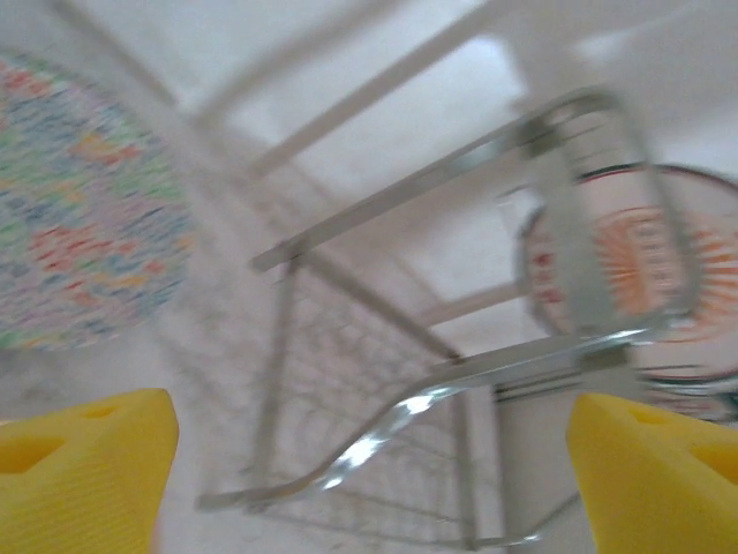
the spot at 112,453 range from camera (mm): 74
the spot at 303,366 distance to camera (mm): 551
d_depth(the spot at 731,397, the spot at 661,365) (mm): 49
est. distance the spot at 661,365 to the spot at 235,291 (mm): 407
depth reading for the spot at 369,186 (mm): 597
